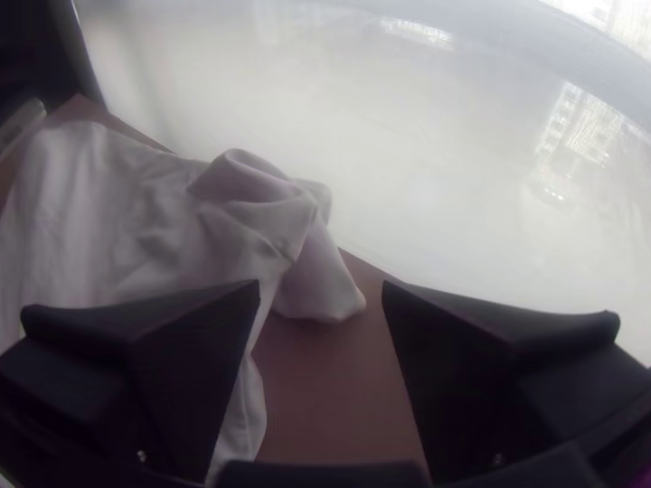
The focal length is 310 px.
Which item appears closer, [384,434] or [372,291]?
[384,434]

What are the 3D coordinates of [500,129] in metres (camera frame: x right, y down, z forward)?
(0.163, -0.101, 0.240)

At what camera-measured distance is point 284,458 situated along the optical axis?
17.1 cm

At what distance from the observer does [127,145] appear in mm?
344

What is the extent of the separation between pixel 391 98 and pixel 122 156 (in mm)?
340

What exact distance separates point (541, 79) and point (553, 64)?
1.9 cm

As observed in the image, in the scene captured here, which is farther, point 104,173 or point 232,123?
point 232,123

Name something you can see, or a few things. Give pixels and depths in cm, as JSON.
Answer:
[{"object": "shirt", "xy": [133, 226], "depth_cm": 27.3}]

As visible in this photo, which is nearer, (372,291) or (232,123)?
(372,291)

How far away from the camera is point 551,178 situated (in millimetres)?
235

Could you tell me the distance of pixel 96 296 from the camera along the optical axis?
0.231 m

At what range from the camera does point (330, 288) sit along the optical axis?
0.205 metres

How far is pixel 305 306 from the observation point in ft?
0.702

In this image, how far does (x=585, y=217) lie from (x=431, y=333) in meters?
0.286

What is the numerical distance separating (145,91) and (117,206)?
15.94 inches

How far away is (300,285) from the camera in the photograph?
0.665 feet

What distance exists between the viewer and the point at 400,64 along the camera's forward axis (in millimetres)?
255

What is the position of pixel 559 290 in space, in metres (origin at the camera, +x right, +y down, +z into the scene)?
(0.213, 0.050, 0.224)
